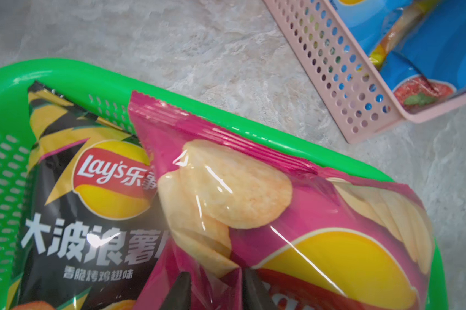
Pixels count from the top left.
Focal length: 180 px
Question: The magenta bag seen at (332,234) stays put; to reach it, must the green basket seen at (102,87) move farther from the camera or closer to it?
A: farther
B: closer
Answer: B

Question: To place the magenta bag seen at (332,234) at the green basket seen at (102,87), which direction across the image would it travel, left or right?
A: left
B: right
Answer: A

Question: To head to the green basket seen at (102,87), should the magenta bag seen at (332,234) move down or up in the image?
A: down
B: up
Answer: B

